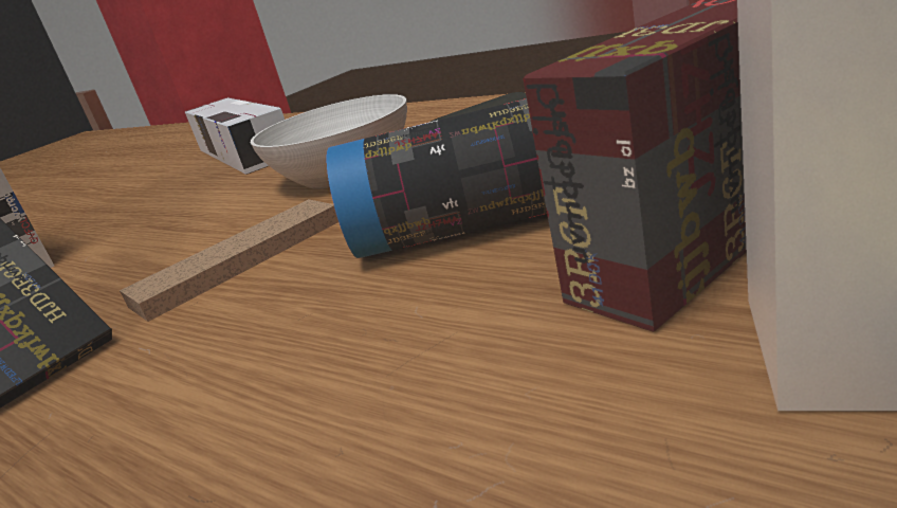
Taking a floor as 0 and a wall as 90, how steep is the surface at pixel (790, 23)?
Roughly 90 degrees.

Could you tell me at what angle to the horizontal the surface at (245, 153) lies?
Roughly 90 degrees.

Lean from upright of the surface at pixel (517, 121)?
Roughly 57 degrees.

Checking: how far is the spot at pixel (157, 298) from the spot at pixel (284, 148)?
Roughly 4.5in.

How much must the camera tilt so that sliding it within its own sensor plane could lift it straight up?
Roughly 25 degrees.

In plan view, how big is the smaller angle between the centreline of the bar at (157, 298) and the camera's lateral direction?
Roughly 44 degrees.

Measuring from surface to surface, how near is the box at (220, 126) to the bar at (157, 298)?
Roughly 5.4in.

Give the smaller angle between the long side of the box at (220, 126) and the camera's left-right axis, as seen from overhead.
Roughly 57 degrees.

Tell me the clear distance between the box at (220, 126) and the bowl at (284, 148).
Roughly 1.5in.

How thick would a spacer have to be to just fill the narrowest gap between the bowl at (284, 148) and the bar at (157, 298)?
Roughly 1.0in.

